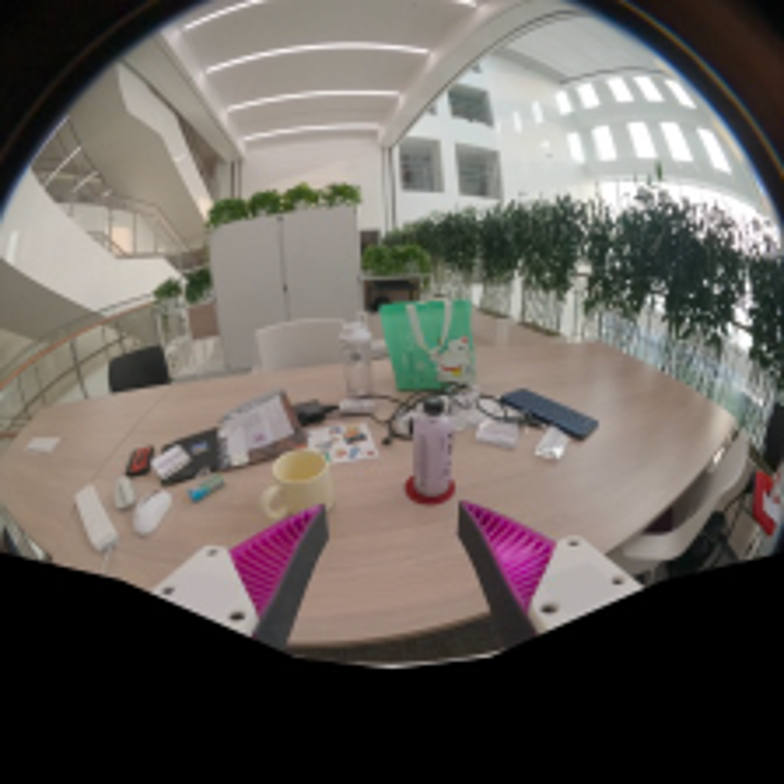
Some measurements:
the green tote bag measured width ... 24.4 cm
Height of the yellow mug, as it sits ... 8.0 cm
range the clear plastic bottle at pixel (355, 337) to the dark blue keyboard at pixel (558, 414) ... 57.6 cm
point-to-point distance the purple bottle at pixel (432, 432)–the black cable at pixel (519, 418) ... 36.4 cm
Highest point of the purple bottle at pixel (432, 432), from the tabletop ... 15.3 cm
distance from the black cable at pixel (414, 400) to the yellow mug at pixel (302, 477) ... 41.1 cm
